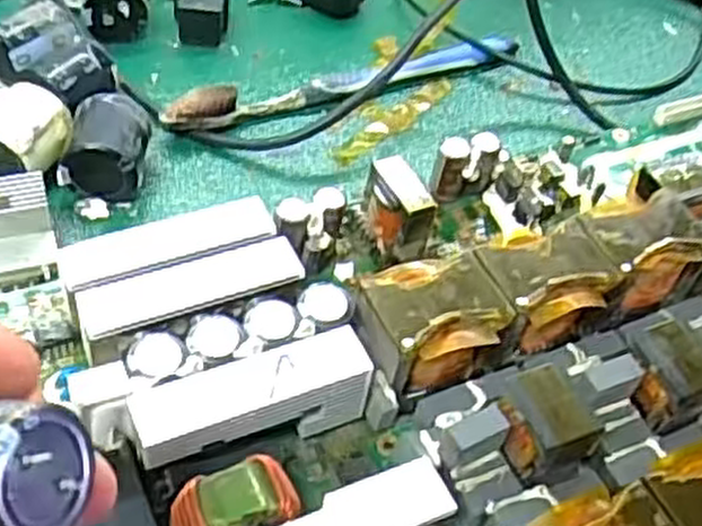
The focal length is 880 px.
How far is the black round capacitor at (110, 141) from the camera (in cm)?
34.5
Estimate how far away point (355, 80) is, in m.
0.388
